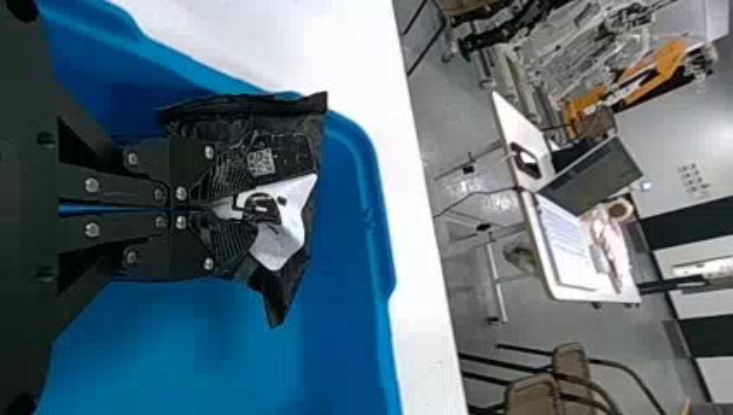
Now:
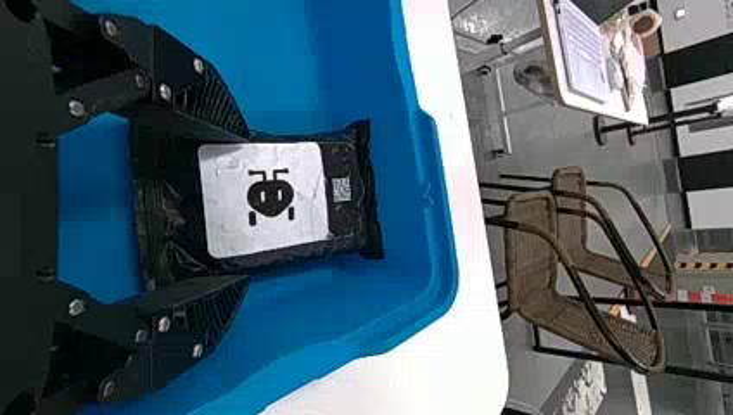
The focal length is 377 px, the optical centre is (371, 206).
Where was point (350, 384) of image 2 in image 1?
out of view
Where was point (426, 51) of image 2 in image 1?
[412, 302]
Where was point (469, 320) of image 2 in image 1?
out of view
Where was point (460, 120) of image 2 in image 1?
[449, 369]
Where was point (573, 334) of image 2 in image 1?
out of view
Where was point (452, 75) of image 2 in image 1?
[439, 320]
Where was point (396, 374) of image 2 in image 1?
out of view
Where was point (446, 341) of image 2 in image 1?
out of view
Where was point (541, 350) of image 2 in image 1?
out of view
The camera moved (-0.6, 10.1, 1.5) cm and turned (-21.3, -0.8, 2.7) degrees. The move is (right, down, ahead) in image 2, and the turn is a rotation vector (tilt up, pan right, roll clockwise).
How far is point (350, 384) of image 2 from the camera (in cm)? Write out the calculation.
In image 1: out of view, so can't triangulate
Depth ≈ 26.3 cm
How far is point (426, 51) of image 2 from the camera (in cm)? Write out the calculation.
In image 1: (412, 302)
Lens distortion: small
With the camera's turn undone = (412, 302) rotated by (21.3, 0.8, -2.7) degrees = (417, 158)
Parallax in y = 158 - 51 = 107 px
Pixels from centre = 158 - 206 = -48 px
Depth = (focal length × move down - pixels from centre × move ahead) / parallax = (377 × 10.1 - (-48) × 1.5) / 107 = (3807.7 - (-72)) / 107 = 3879.7 / 107 = 36.3 cm
